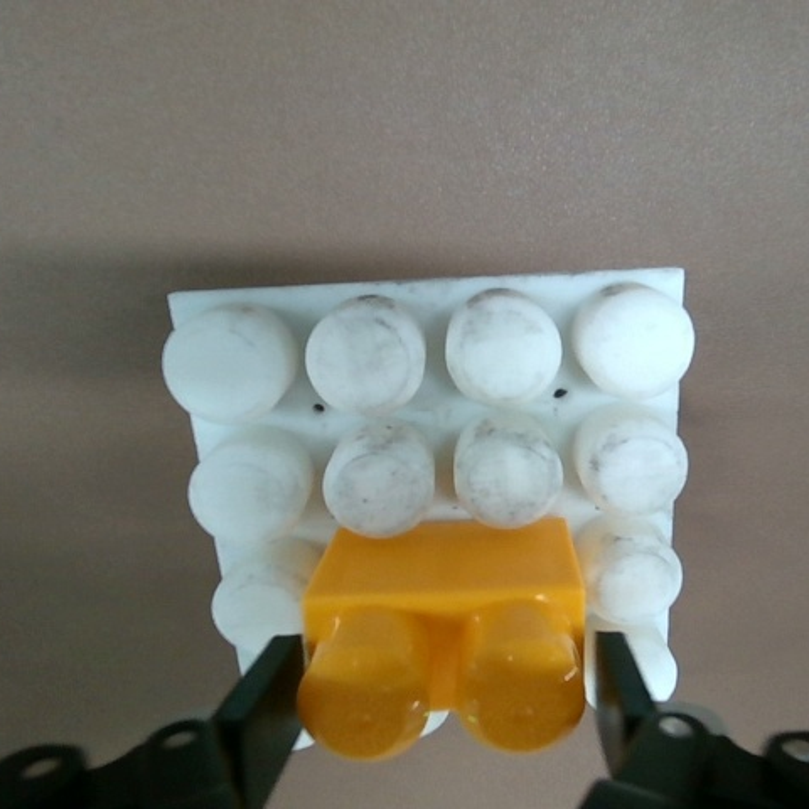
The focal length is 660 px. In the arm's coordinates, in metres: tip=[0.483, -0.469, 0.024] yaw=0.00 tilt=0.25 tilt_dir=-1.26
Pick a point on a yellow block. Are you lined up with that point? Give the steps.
Yellow block: pixel (445, 590)
Going straight down, the gripper lands at: (451, 658)
Gap right in the image ≈ 0.000 m
Gap up in the image ≈ 0.031 m
Image right, in the arm's axes = (cos(yaw), sin(yaw)) = (cos(0.00), sin(0.00)) = (1.000, 0.000)
Image up, in the arm's axes = (-sin(yaw), cos(yaw)) = (0.000, 1.000)
Move = gap right · image right + gap up · image up = 0.000 · (1.000, 0.000) + 0.031 · (0.000, 1.000) = (0.000, 0.031) m
Target = tip + move = (0.483, -0.469) + (0.000, 0.031) = (0.483, -0.438) m
Length of the move = √(0.000² + 0.031²) = 0.031 m
Lined up (within 0.02 m)? 0.031 ≥ 0.02, so no
